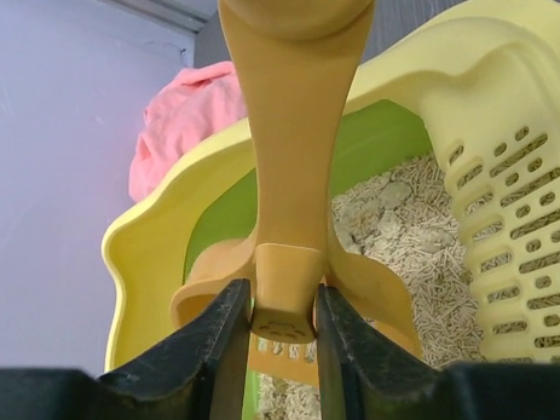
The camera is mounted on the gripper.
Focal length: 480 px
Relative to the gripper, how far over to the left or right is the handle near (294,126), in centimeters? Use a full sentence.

In the left-right direction, the handle near (294,126) is displaced from the claw by 0.4 centimetres right.

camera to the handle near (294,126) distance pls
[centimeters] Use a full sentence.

The distance from the camera to the handle near (294,126) is 10.4 centimetres.

